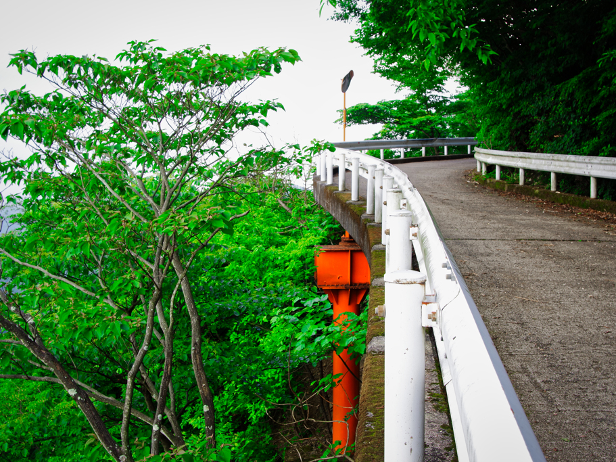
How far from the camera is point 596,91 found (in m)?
8.55

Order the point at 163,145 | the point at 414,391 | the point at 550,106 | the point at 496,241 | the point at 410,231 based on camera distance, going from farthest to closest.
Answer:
the point at 550,106, the point at 163,145, the point at 496,241, the point at 410,231, the point at 414,391

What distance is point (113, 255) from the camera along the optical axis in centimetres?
678

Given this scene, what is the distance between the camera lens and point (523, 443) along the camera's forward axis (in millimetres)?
663

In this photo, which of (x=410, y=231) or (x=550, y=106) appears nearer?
(x=410, y=231)

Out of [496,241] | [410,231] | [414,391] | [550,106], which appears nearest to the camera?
[414,391]

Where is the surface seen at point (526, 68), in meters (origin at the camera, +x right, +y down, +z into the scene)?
(5.06, -3.76, 10.46)

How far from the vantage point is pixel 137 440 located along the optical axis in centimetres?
597

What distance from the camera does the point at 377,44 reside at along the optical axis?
15948 mm

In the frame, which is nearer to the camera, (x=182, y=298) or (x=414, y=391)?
(x=414, y=391)

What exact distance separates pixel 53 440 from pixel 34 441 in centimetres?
46

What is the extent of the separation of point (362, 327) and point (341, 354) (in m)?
1.54

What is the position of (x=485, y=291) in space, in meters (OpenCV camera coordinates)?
(1.52, 0.52, 3.85)

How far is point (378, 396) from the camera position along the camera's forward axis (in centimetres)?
223

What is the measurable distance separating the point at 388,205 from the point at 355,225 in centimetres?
331

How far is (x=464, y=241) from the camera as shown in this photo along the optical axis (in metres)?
5.54

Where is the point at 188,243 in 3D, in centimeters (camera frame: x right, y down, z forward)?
(-170, 18, 639)

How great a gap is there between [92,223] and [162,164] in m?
1.59

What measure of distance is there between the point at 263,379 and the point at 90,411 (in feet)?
13.9

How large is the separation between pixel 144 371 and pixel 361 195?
4.81 meters

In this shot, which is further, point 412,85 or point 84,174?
point 412,85

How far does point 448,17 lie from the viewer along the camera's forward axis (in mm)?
5586

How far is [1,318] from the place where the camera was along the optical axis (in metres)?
4.55
